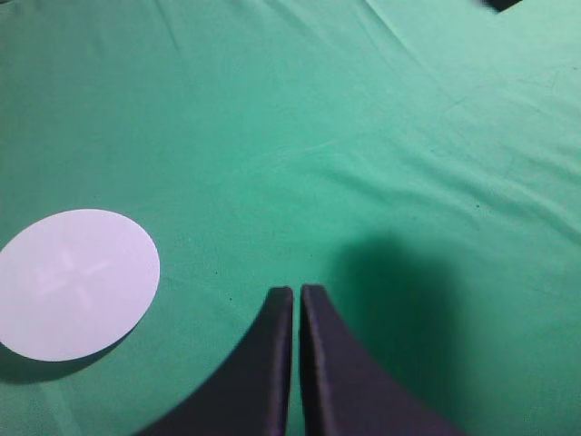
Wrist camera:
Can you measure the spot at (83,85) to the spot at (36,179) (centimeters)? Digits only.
11.8
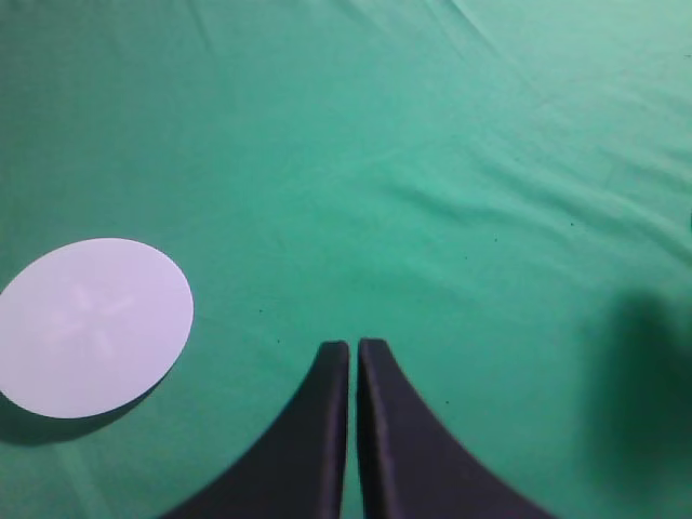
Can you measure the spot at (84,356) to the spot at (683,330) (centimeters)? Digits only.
35.4
